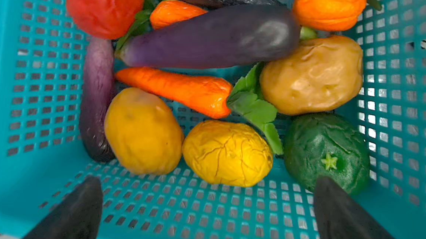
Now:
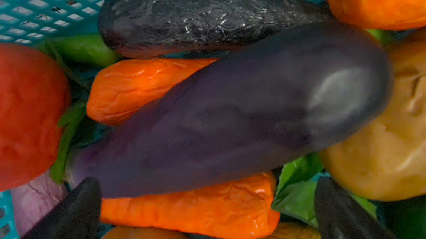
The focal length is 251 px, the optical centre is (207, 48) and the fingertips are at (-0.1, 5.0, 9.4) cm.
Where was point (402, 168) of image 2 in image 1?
[292, 85]
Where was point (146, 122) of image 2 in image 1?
[182, 25]
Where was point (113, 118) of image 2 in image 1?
[162, 24]
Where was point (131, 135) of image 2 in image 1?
[172, 29]
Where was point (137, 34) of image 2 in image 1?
out of view
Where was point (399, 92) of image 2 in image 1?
[302, 50]
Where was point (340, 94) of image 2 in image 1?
[272, 31]
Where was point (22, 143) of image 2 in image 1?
[120, 13]
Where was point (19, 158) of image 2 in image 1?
[115, 19]
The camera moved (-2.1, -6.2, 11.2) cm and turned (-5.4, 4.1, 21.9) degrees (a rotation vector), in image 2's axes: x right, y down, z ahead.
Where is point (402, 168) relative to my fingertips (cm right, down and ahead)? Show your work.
Same point in image 1: (292, 85)
Lens distortion: small
Without the rotation = (292, 85) rotated by (5.4, -4.1, -21.9) degrees = (276, 31)
Parallax in y = 31 - 168 = -137 px
Pixels from centre = 31 - 48 = -17 px
Depth = (focal length * move down - pixels from centre * move ahead) / parallax = (251 * (-6.2) - (-17) * 11.2) / (-137) = (-1556.2 - (-190.4)) / (-137) = -1365.8 / (-137) = 10.0 cm
Right of the camera ≈ 7.8 cm
Down from the camera ≈ 4.5 cm
From the fingertips = (right, down, depth) - fingertips = (7.8, 4.5, 10.0) - (-0.1, 5.0, 9.4) = (7.9, -0.5, 0.6) cm
Between the fingers? no
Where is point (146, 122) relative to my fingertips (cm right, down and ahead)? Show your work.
Same point in image 1: (182, 25)
Lens distortion: small
Without the rotation = (182, 25) rotated by (5.4, -4.1, -21.9) degrees = (152, 16)
Parallax in y = 16 - 122 = -106 px
Pixels from centre = 16 - 48 = -32 px
Depth = (focal length * move down - pixels from centre * move ahead) / parallax = (251 * (-6.2) - (-32) * 11.2) / (-106) = (-1556.2 - (-358.4)) / (-106) = -1197.8 / (-106) = 11.3 cm
Right of the camera ≈ -2.8 cm
Down from the camera ≈ 3.1 cm
From the fingertips = (right, down, depth) - fingertips = (-2.8, 3.1, 11.3) - (-0.1, 5.0, 9.4) = (-2.7, -1.9, 1.9) cm
Between the fingers? no
